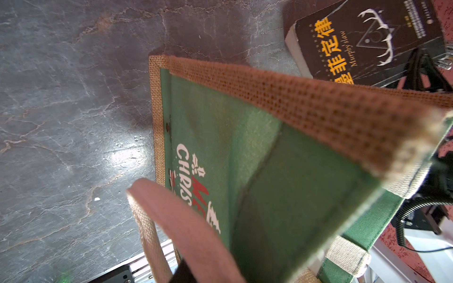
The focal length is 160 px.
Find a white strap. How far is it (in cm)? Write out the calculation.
Position in the image: (345, 254)
Edge pixels: (341, 268), (356, 244)
Apparent size = sqrt((356 - 341)**2 + (268 - 244)**2) = 28 px
Actual size ~ 3.6 cm
Distance = focal length * actual size / apparent size = 160 * 3.6 / 28 = 20.6 cm
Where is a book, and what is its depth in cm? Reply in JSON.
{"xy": [353, 43], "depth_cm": 25.3}
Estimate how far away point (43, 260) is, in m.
0.224
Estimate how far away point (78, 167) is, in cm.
20.3
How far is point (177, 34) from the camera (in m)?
0.206
